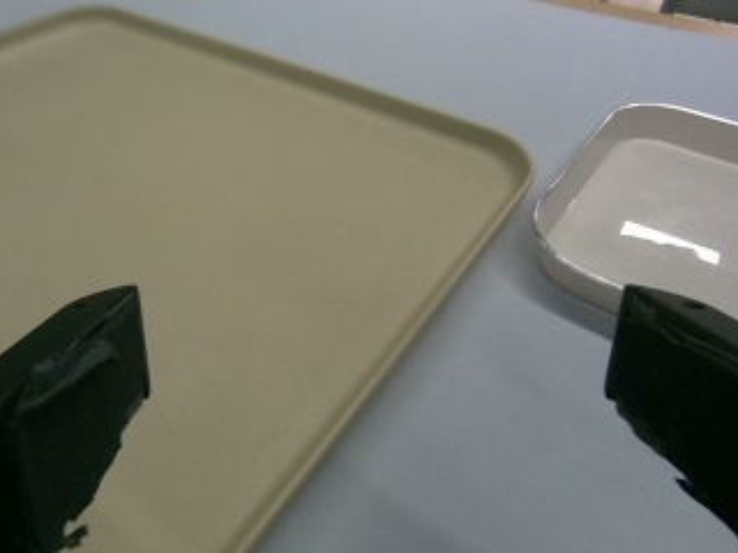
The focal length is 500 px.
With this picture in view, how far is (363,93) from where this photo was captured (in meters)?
0.292

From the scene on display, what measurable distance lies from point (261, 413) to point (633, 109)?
0.814 ft

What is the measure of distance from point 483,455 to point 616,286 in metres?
0.080

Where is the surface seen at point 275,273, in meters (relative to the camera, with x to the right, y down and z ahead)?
(-0.039, -0.001, 0.206)

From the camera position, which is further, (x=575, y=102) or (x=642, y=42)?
(x=642, y=42)

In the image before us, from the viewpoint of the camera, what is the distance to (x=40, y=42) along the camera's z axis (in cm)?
35.4

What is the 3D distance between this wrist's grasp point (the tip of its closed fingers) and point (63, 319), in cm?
6.2

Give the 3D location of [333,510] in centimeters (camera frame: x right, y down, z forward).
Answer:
(-1.1, 6.8, 14.4)

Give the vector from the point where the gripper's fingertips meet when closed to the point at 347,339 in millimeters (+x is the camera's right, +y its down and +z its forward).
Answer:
(-9, 17, 71)

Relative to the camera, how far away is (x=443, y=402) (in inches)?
6.70

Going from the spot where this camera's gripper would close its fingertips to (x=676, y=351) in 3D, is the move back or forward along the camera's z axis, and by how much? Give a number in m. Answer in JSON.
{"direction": "back", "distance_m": 0.034}

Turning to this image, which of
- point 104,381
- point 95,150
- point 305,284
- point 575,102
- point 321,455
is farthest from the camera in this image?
point 575,102

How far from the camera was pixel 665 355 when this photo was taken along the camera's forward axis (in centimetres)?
8.1

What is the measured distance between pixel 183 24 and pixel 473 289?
336mm

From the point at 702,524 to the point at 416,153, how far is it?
0.630 ft

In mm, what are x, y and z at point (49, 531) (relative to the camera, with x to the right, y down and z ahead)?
(-40, 32, 59)

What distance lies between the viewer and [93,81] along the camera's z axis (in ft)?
1.037

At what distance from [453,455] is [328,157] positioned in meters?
0.164

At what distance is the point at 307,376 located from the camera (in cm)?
17.3

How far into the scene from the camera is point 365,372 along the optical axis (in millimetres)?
175

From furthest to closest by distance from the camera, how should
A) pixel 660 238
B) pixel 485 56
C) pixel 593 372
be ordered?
pixel 485 56
pixel 660 238
pixel 593 372

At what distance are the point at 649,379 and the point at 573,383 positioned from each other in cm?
9.9

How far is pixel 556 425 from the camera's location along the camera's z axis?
166 millimetres

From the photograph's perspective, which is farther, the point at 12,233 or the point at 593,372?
the point at 12,233

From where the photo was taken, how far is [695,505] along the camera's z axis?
5.94 inches

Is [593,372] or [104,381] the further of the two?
[593,372]

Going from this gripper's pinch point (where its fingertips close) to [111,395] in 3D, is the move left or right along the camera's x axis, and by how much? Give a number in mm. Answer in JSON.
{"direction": "left", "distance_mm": 40}
